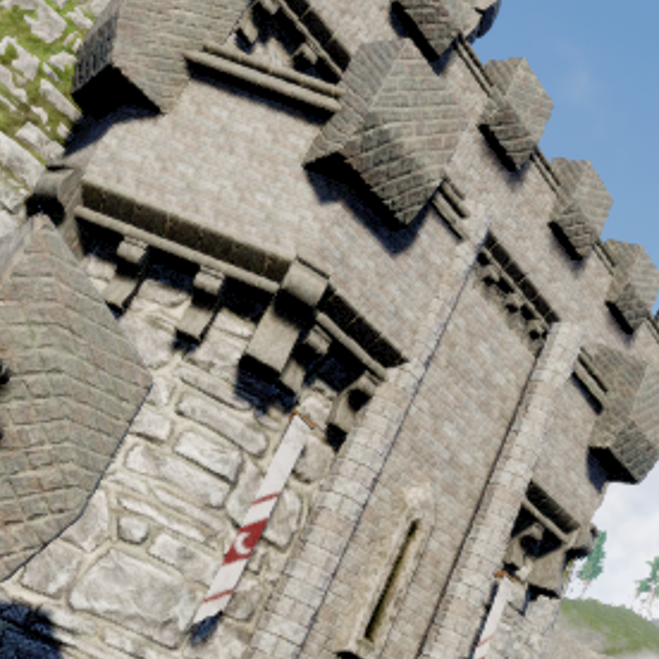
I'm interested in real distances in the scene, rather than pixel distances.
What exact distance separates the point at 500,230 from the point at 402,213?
7.85m

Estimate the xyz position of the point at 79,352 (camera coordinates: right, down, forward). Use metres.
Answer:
(-1.71, 0.21, 5.48)

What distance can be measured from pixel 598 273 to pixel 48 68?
13610 millimetres

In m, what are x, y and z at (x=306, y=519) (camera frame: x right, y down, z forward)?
(-0.29, 2.55, 9.85)

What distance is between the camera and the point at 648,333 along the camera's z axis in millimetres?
21405

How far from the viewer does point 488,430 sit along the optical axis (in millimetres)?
12193

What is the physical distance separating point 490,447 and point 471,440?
0.49 meters

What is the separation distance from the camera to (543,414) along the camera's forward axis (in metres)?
12.3

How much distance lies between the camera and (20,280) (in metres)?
5.31

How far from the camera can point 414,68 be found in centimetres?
1035

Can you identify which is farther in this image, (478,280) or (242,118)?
(478,280)

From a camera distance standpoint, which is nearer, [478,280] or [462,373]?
[462,373]

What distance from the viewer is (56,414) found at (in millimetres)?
5318

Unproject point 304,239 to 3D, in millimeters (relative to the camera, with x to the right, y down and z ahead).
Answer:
(-274, -993, 9841)

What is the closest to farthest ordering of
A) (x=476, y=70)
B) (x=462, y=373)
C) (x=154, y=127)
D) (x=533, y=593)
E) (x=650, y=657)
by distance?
1. (x=154, y=127)
2. (x=462, y=373)
3. (x=533, y=593)
4. (x=476, y=70)
5. (x=650, y=657)

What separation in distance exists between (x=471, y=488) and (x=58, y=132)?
8.05 meters

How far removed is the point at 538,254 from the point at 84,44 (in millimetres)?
10956

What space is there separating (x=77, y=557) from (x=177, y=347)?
9.23ft

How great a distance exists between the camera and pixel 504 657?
12.3m

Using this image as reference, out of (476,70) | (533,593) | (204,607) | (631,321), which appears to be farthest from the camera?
(631,321)

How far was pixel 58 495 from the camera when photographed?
5246 millimetres

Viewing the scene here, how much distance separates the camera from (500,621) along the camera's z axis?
477 inches

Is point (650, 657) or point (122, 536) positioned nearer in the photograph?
point (122, 536)
